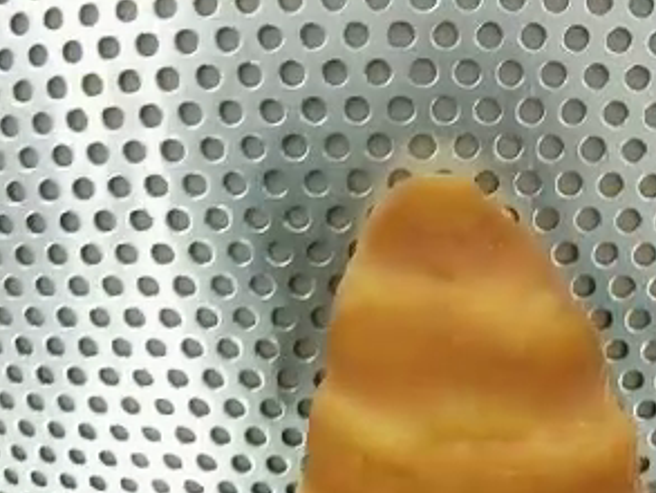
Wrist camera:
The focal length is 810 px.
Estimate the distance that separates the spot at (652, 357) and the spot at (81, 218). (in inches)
That's roughly 4.9 in.
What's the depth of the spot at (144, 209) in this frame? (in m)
0.165 m from the camera.
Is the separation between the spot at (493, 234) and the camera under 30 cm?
yes
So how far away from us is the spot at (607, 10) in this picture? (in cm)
I'd estimate 14.3 cm.
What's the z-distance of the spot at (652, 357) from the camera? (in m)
Estimated at 0.159 m.
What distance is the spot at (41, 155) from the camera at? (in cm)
I'd estimate 16.3 cm.
